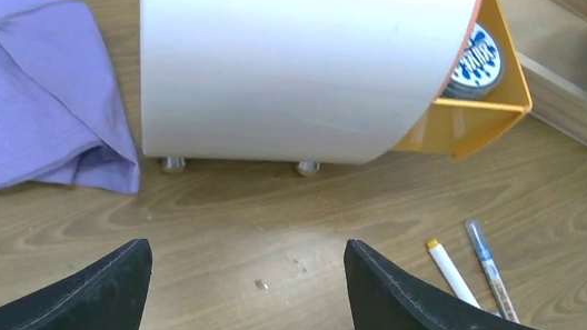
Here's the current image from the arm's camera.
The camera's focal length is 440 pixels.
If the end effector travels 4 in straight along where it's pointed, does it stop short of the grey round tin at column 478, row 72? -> yes
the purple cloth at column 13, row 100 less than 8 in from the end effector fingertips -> no
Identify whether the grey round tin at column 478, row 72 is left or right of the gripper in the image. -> right
